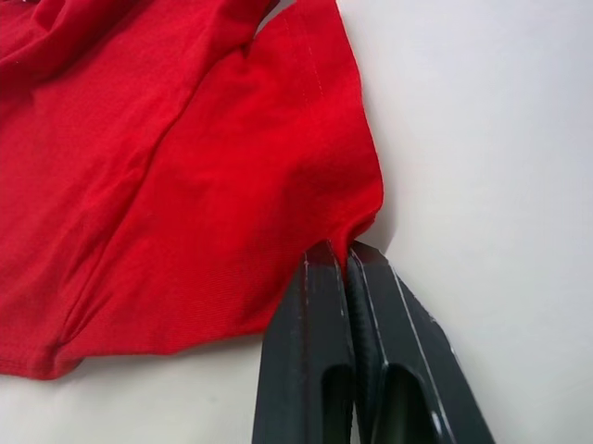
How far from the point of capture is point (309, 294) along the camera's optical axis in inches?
2.70

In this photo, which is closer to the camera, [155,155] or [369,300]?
[369,300]

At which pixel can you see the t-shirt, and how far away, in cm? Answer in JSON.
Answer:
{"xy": [176, 176], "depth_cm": 12.8}

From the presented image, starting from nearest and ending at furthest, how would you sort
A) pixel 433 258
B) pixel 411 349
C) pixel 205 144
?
1. pixel 411 349
2. pixel 433 258
3. pixel 205 144

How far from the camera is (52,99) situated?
18.0 centimetres

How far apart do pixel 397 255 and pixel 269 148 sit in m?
0.054

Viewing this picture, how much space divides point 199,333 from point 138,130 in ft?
0.304

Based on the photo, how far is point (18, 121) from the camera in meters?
0.185

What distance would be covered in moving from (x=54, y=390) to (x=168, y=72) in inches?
5.19

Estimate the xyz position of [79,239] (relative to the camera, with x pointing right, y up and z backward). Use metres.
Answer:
(-0.080, -0.007, -0.134)

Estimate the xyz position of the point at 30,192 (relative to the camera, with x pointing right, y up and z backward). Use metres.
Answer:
(-0.118, 0.012, -0.159)

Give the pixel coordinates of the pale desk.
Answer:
(482, 139)

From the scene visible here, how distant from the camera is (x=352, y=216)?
9.5 centimetres

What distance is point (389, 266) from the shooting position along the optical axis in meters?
0.076

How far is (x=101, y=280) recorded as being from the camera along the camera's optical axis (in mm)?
121

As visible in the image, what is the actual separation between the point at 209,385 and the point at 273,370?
5.0cm

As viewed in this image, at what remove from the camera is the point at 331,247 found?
0.083 meters

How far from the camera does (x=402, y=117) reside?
117 mm

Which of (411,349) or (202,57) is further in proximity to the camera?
(202,57)
